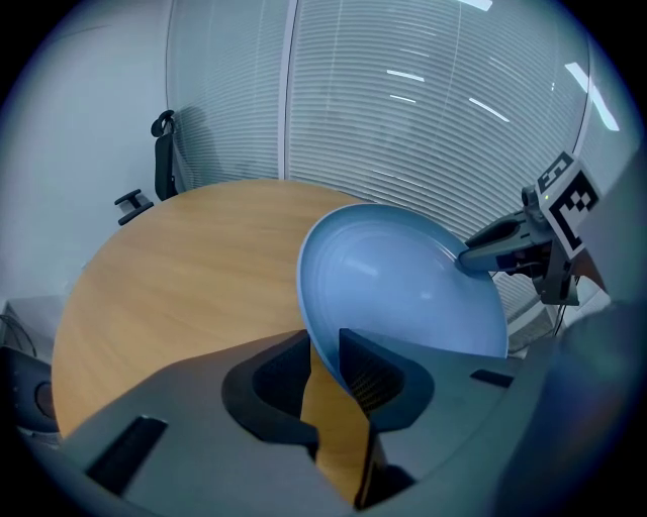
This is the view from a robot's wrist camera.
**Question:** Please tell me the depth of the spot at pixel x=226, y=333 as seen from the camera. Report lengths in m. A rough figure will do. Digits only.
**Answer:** 0.17

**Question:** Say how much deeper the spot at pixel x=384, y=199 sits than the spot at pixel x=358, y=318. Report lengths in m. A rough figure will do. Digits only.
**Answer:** 0.44

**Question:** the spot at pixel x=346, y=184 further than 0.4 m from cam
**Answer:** yes

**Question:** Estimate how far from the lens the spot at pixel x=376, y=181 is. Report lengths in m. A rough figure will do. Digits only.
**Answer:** 0.54

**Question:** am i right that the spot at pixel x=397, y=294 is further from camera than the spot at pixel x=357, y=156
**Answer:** no

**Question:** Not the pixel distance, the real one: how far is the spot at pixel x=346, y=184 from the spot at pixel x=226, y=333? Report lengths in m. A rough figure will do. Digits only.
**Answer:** 0.63

